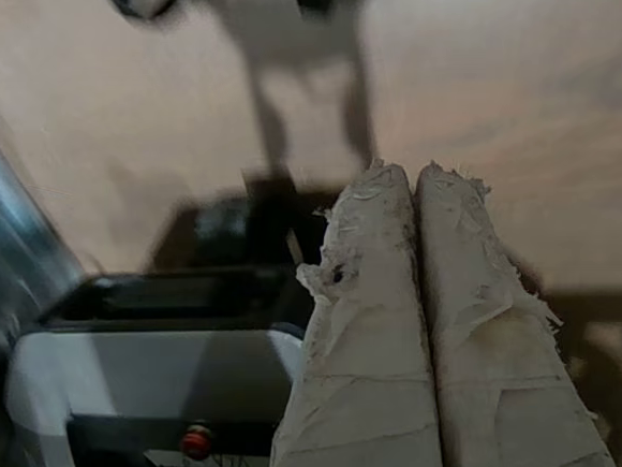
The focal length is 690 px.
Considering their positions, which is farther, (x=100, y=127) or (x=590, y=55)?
(x=100, y=127)

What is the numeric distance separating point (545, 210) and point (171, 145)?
0.400 m

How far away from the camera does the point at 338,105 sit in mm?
678

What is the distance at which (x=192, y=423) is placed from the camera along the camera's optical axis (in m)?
0.624

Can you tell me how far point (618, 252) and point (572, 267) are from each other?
1.83 inches

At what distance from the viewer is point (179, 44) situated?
701 mm

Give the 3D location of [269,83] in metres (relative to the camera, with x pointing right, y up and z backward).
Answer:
(-0.040, 0.149, -0.690)

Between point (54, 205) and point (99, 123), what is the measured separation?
144mm

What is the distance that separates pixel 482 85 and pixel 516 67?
0.115 ft

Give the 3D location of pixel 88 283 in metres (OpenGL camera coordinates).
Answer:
(-0.212, -0.048, -0.674)

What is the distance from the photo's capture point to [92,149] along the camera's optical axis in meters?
0.801

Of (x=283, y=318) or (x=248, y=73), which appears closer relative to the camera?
(x=283, y=318)

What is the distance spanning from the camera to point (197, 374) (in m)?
0.593

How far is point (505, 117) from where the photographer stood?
2.034 ft

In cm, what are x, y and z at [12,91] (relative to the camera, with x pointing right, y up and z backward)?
(-33.5, 16.0, -79.7)

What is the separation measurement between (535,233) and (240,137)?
1.038 ft

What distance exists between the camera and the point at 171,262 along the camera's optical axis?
2.765ft

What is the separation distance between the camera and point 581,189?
62.3 cm

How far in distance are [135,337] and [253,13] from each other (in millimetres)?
318

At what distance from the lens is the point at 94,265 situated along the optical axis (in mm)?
886
